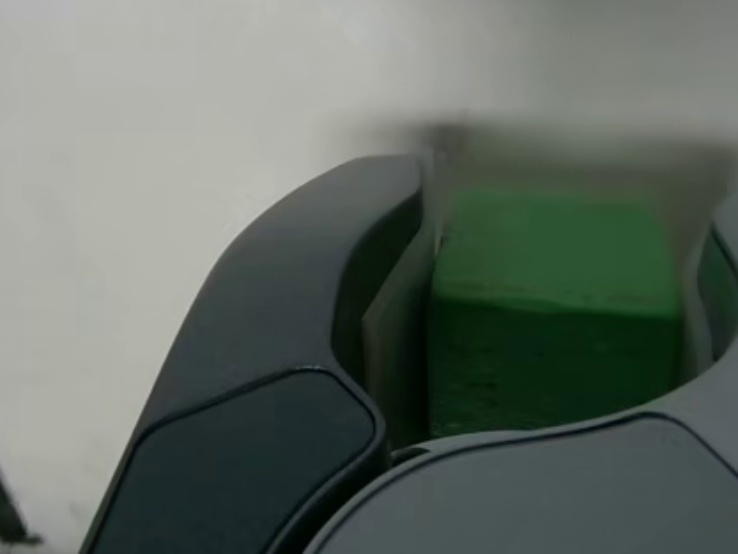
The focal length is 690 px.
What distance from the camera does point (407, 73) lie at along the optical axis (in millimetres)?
142

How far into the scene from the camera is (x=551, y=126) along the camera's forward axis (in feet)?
0.469

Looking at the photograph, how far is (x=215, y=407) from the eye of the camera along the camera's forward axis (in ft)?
0.245

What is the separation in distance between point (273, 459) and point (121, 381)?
156 mm

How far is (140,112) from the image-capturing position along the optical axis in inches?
6.19

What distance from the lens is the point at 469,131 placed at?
0.147m

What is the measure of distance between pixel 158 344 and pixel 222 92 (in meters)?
0.080

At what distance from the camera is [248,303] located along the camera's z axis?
8.7cm

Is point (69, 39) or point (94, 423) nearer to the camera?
point (69, 39)

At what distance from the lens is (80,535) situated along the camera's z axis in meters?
0.264

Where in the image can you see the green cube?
(556,305)

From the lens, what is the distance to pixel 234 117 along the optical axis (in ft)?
0.506

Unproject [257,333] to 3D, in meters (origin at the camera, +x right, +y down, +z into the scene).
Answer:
(-0.013, 0.007, 0.082)

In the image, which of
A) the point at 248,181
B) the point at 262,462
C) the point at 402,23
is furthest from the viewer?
the point at 248,181

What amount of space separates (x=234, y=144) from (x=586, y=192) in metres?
0.080

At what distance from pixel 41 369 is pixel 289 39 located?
0.432ft

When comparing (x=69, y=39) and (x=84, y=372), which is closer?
(x=69, y=39)

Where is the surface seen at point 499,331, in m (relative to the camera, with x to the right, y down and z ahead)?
(0.021, 0.009, 0.109)
